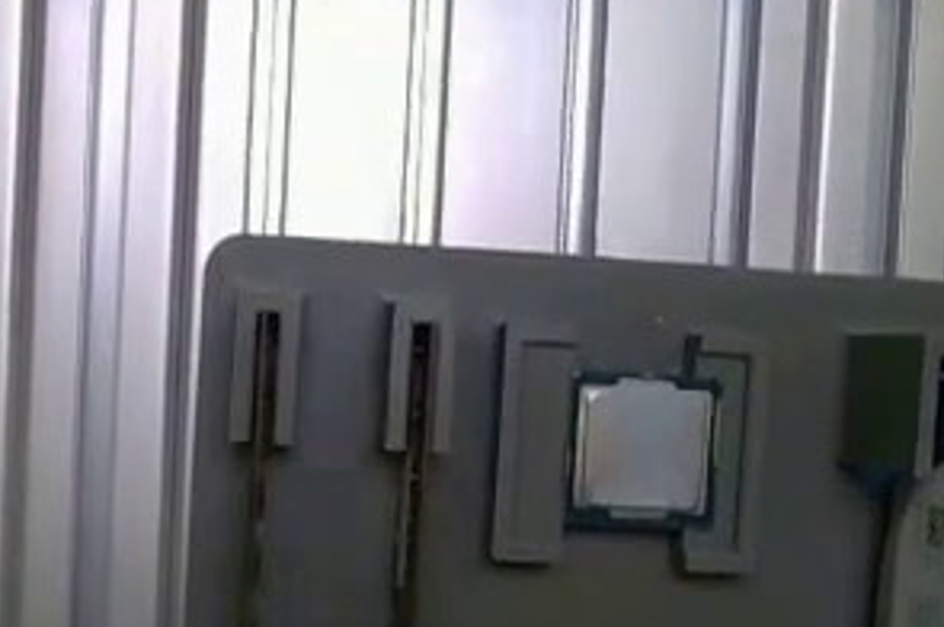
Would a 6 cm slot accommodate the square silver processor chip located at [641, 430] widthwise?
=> Yes.
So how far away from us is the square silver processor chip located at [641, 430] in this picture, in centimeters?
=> 29.9 cm.
